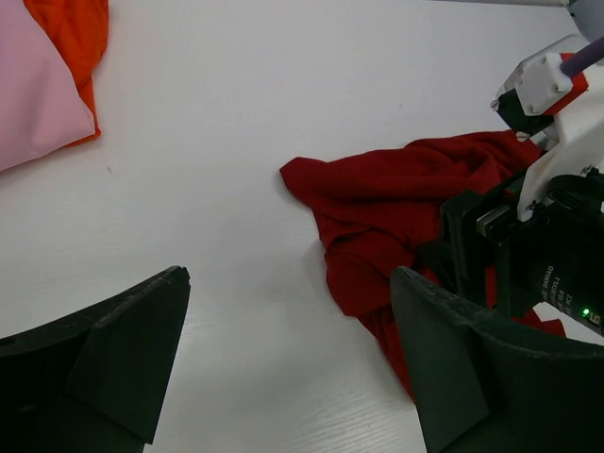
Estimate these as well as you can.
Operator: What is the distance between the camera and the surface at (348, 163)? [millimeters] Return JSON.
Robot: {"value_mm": 387}
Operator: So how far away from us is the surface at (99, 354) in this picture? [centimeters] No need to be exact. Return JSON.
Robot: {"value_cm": 8}
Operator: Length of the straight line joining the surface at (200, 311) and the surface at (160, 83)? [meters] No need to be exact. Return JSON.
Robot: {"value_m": 0.25}
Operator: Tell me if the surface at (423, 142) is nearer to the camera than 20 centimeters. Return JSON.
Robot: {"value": false}
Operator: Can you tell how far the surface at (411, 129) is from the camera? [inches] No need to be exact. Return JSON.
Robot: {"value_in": 19}
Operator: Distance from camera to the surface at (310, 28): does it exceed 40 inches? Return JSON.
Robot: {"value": false}
